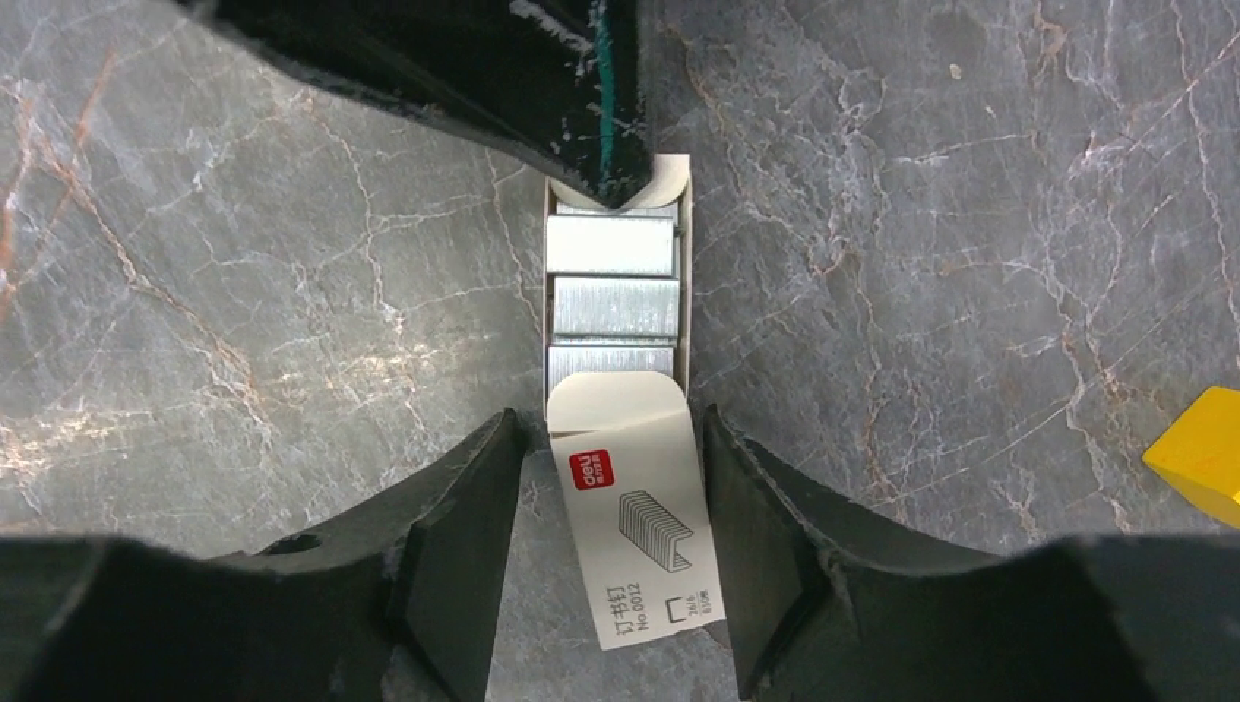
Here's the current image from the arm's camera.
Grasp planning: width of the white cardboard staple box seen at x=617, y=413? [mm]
29 mm
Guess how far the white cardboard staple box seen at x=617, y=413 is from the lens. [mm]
130 mm
